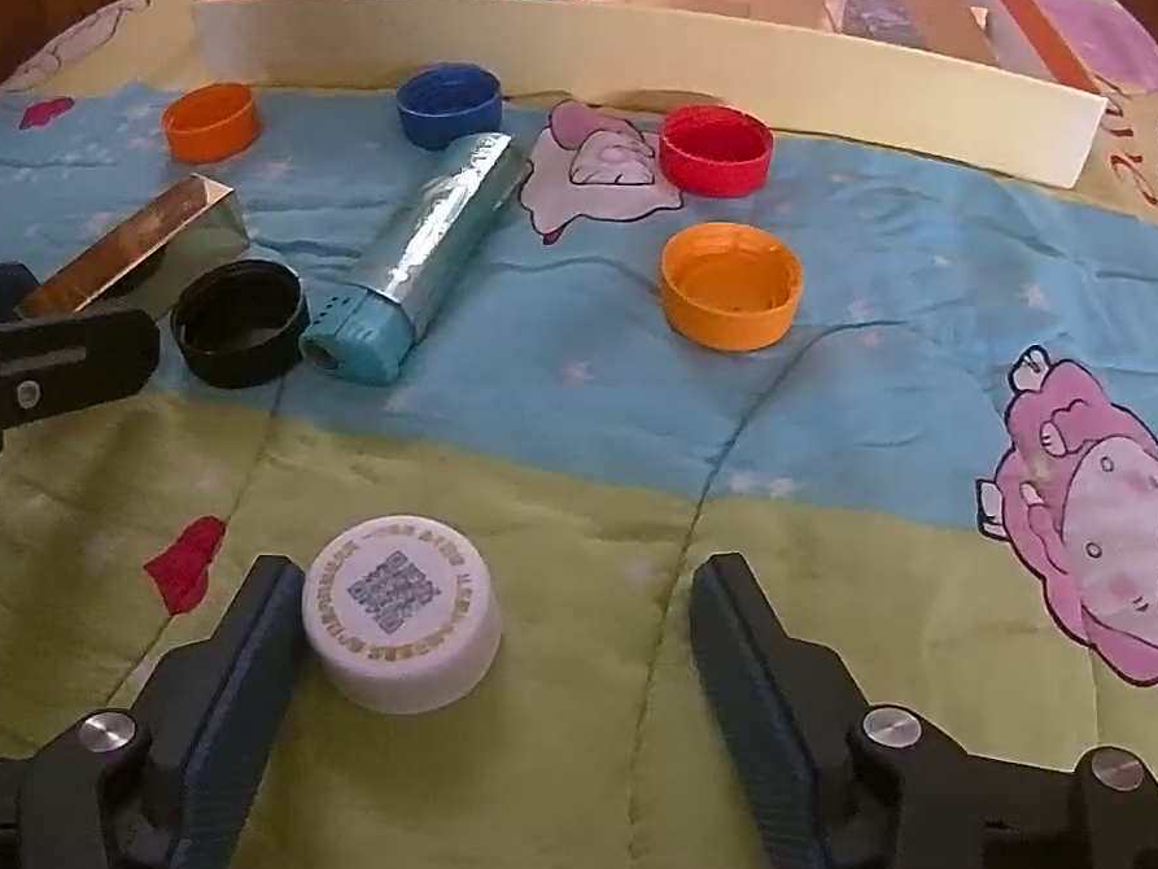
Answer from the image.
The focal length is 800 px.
How far is the white cap near (401, 615) from where the picture was taken, in cm? Reply in plain English.

By my estimate, the white cap near (401, 615) is 11.3 cm from the camera.

What's the grasp width for the white cap near (401, 615), in cm? Reply in plain English.

The width of the white cap near (401, 615) is 2.9 cm.

